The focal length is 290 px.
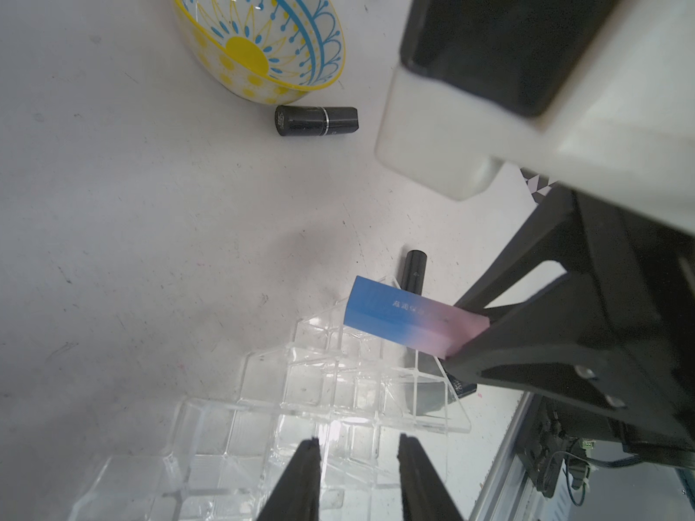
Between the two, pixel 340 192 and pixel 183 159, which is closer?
pixel 183 159

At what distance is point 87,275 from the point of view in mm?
150

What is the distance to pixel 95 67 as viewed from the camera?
18.2 cm

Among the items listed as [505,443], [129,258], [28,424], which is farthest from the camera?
[505,443]

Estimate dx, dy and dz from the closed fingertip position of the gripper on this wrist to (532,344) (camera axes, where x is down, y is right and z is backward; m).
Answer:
(-0.030, 0.061, -0.004)

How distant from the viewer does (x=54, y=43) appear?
174 mm

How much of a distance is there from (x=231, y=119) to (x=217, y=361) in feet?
0.54

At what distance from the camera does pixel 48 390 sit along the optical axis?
5.13 inches

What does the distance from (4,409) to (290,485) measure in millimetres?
145

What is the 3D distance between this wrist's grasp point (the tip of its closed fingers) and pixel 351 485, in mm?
133

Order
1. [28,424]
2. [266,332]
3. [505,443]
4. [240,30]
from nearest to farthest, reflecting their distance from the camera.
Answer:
[28,424] < [266,332] < [240,30] < [505,443]

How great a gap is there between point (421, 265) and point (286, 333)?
0.14 metres

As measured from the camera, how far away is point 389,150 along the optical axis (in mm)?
74

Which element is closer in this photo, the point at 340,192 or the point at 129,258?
the point at 129,258

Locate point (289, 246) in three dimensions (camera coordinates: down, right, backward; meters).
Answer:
(-0.009, -0.043, -0.222)

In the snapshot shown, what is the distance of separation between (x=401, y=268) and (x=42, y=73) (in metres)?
0.27

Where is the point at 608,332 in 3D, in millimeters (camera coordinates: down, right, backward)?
(18, 69, -75)

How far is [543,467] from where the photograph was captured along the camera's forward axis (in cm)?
29.8

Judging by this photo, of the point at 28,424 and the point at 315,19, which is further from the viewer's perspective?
the point at 315,19

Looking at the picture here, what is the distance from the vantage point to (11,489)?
0.12 metres

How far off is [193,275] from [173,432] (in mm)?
81

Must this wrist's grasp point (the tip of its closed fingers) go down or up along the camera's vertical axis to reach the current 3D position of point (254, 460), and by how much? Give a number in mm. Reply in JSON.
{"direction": "down", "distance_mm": 55}

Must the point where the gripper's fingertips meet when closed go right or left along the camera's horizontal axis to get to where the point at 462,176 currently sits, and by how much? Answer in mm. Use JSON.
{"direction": "right", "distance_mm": 27}

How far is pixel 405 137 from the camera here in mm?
70

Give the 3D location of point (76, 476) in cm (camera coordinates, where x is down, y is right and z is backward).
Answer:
(9.2, -12.3, -12.6)

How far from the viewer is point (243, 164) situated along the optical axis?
21.9cm

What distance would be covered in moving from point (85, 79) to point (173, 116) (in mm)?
44
